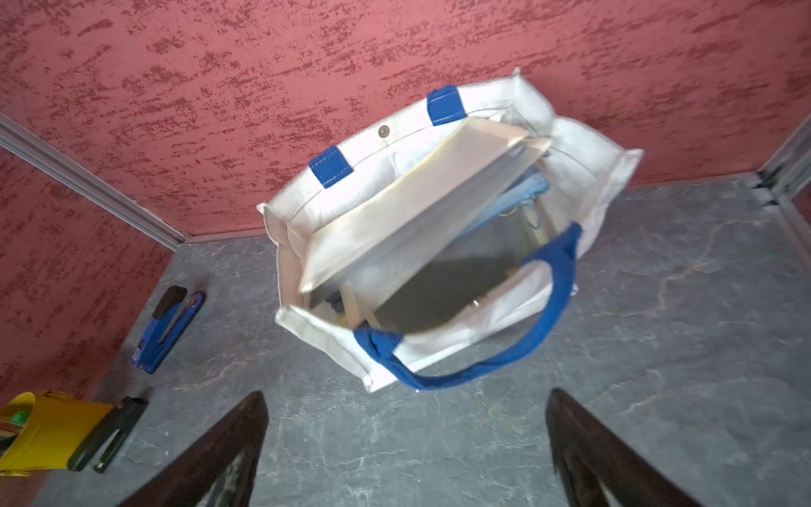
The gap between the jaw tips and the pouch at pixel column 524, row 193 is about 19.7 centimetres.
